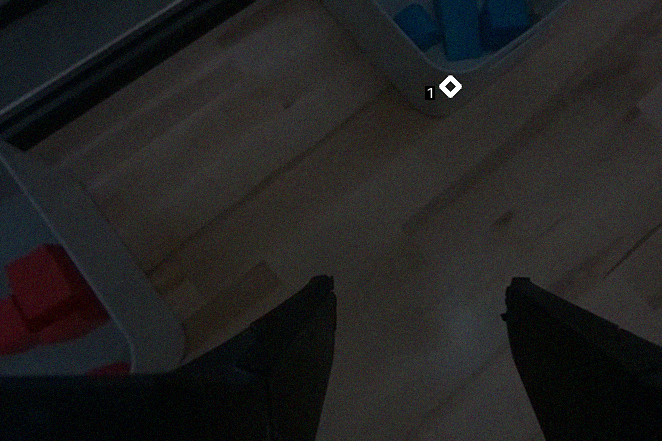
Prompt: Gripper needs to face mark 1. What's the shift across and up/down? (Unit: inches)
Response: Relative to where the gripper currently aims, mark 1 lies 1.3in right and 2.0in up.

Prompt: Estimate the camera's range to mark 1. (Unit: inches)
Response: The picture puts mark 1 at a depth of 10.3in.

